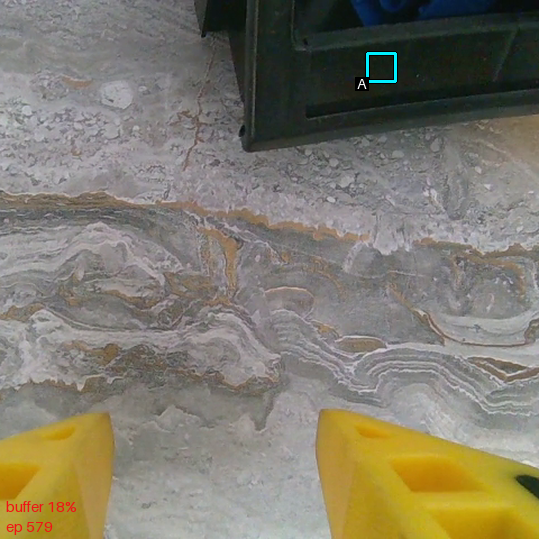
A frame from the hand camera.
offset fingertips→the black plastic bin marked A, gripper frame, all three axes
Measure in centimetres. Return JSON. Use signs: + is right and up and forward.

{"right_cm": 4.4, "up_cm": 7.0, "forward_cm": 5.8}

